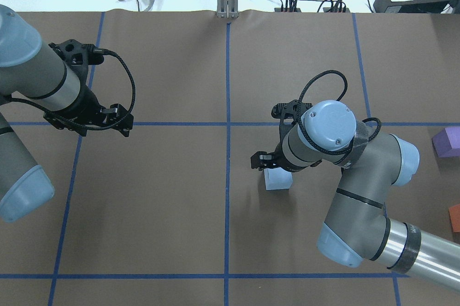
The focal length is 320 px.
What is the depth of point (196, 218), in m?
0.803
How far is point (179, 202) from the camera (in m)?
0.820
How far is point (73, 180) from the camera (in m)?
0.830
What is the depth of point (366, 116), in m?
0.910
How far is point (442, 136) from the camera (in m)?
0.841
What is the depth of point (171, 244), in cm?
78.4
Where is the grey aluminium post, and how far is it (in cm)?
(227, 8), 99.1 cm
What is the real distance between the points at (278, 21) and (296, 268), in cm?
75.2
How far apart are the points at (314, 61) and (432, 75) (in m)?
0.357
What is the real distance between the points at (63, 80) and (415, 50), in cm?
98.6
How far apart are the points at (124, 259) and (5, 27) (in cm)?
55.6
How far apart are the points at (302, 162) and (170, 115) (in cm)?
46.5
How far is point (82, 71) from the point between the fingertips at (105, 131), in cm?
17.6
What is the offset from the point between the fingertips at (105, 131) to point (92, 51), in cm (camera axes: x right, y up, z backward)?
3.0, 12.3, 13.1
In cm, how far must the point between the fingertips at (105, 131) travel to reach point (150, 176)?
20.3
